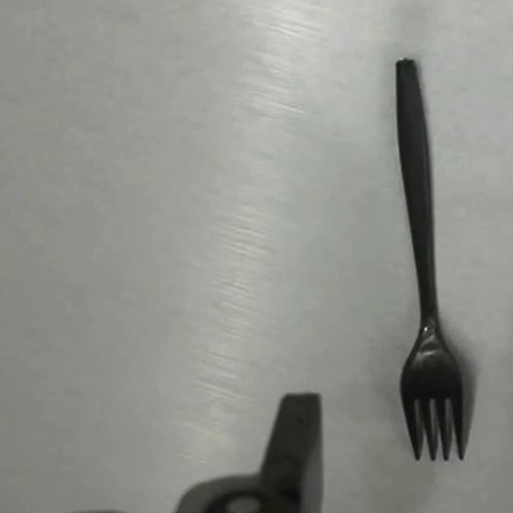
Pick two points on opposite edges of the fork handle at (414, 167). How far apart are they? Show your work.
True size ≈ 11.0 cm
Edges: (406, 59), (428, 325)
Size in pixels = √((428 − 406)² + (325 − 59)²) = 267 px
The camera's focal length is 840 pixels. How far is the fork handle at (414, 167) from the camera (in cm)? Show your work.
Depth = focal length × true size / size in pixels = 840 × 11.0 / 267 = 34.6 cm
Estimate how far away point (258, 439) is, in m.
0.40
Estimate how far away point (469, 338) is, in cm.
36.9
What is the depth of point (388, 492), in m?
0.40
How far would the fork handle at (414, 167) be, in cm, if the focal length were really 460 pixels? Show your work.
Depth = focal length × true size / size in pixels = 460 × 11.0 / 267 = 19.0 cm
